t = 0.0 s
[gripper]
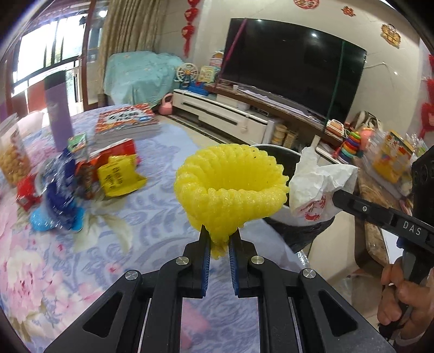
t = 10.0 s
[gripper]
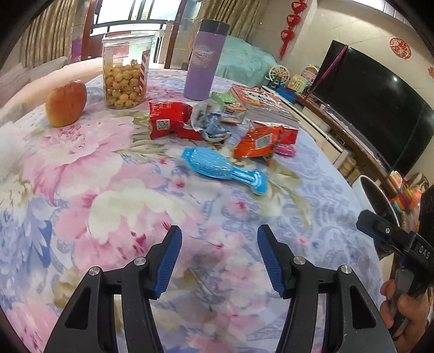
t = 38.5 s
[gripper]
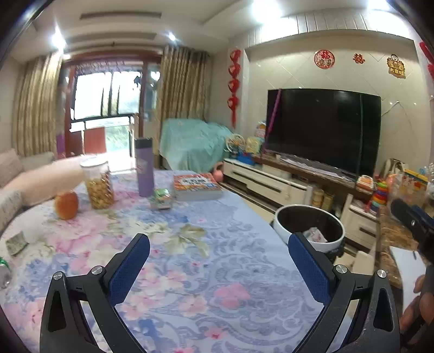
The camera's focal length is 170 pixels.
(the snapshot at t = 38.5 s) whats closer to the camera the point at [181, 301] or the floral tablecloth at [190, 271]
the point at [181, 301]
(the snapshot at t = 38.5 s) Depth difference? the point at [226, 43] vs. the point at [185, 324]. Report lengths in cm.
174.4 centimeters
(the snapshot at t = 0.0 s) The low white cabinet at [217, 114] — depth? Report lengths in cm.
133.1 centimeters
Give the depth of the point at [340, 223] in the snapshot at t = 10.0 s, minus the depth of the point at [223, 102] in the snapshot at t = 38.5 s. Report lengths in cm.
-218.9 centimeters
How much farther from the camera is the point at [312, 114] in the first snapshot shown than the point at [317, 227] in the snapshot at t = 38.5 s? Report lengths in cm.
60.3 centimeters
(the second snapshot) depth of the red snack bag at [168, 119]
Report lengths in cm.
18.0 centimeters
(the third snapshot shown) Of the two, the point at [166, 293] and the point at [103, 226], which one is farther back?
the point at [103, 226]
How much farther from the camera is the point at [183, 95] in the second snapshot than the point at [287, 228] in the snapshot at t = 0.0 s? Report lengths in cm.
11.8 centimeters
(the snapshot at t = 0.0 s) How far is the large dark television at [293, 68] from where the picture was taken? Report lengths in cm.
92.1 centimeters
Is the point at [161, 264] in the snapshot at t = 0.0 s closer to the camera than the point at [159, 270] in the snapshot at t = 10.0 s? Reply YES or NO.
NO
